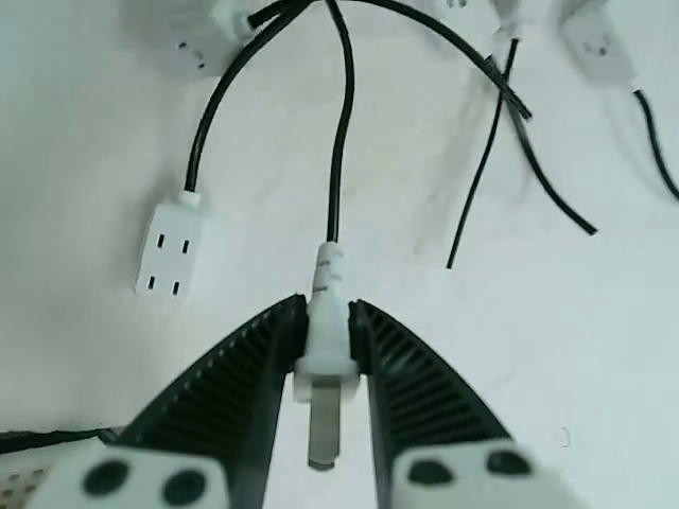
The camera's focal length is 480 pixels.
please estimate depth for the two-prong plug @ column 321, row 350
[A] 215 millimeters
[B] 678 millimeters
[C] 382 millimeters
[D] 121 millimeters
[D]
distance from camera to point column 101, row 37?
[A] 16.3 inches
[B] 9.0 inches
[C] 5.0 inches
[B]
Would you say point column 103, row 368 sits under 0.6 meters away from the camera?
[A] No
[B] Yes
[B]
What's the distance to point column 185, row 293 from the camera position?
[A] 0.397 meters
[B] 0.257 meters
[B]
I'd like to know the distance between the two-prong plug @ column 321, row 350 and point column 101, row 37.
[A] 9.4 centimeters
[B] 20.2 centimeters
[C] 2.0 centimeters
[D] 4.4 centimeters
[B]
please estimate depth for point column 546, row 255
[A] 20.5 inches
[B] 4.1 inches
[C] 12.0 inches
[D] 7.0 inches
[C]
